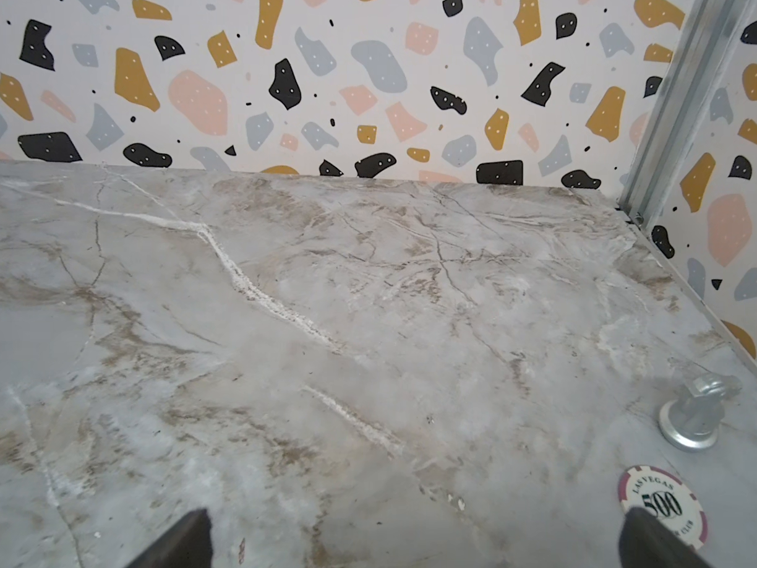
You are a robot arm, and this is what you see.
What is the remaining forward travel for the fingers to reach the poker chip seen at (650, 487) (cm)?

8.6 centimeters

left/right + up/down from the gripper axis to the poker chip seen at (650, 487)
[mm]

117 millimeters to the right, then 88 millimeters down

